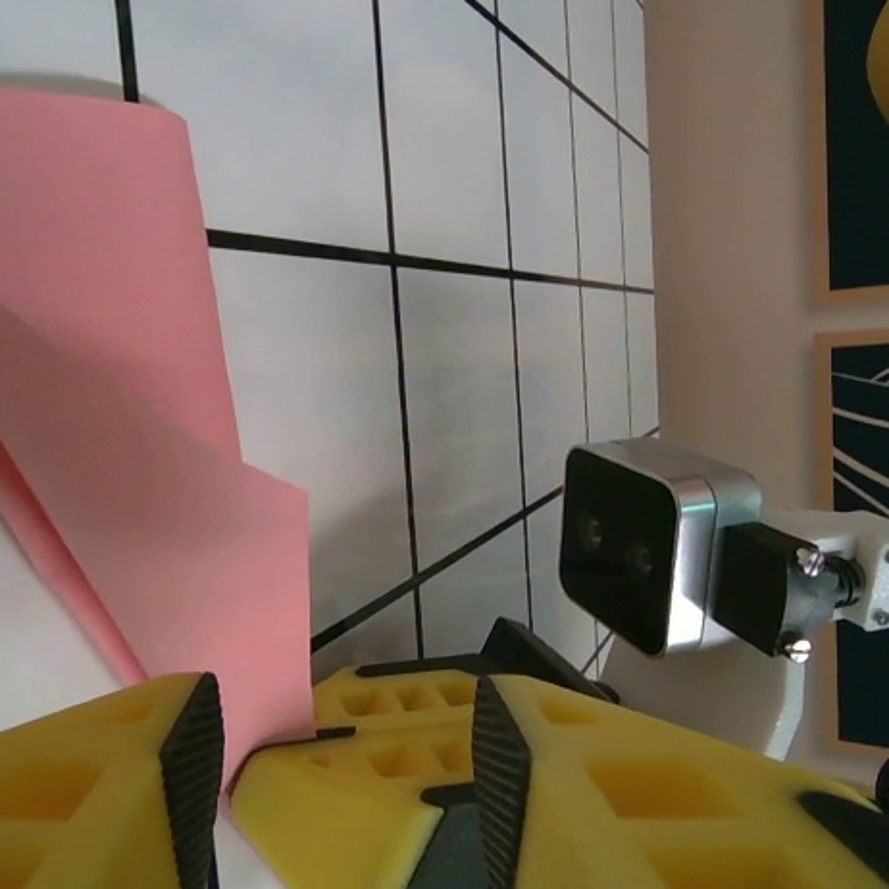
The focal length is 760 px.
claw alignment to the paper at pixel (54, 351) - 50 mm to the left; 27 mm up
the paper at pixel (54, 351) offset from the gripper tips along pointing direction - 54 mm
